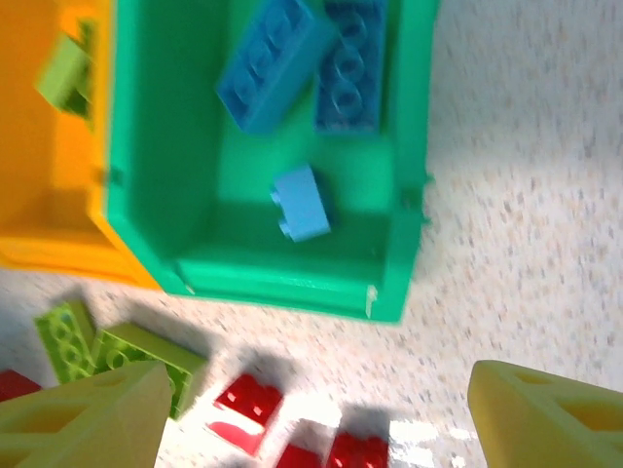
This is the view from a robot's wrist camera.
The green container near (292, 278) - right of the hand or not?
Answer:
No.
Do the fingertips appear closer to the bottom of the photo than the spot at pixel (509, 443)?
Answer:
No.
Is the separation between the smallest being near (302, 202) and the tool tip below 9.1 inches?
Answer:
Yes.
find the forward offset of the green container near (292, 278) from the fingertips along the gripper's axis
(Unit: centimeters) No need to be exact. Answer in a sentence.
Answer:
Projected onto the approach axis, the distance from the fingertips to the green container near (292, 278) comes to 8 centimeters.
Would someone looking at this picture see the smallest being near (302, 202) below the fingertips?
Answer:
No.
